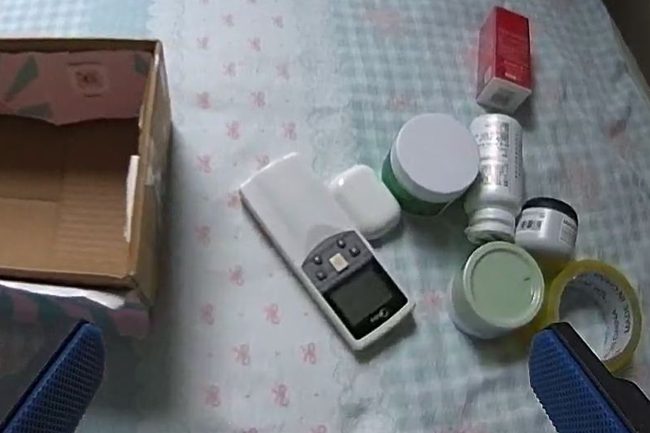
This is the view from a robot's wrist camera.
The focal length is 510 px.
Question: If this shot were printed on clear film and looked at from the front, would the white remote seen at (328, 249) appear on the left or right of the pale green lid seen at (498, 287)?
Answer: Left.

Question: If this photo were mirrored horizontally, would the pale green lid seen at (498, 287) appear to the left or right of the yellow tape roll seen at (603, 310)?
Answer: Right.

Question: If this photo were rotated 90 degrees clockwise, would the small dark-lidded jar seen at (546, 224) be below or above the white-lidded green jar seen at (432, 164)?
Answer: Below.

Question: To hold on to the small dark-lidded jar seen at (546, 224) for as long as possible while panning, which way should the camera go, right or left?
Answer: Right.

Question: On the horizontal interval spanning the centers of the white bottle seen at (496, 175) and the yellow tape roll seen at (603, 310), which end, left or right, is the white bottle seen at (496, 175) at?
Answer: Left.

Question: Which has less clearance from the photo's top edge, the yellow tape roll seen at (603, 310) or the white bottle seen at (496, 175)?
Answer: The white bottle.

